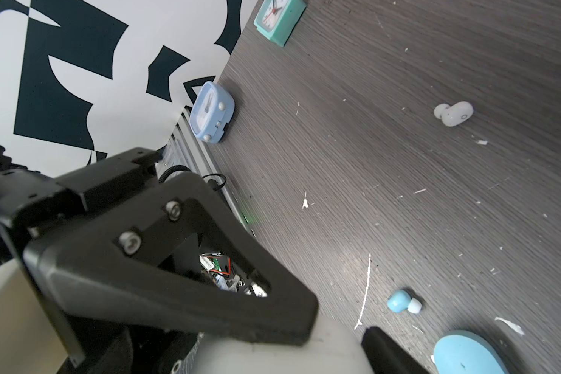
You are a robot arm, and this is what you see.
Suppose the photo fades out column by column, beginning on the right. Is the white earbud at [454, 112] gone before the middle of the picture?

Yes

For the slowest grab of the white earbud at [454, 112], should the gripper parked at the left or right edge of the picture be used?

Left

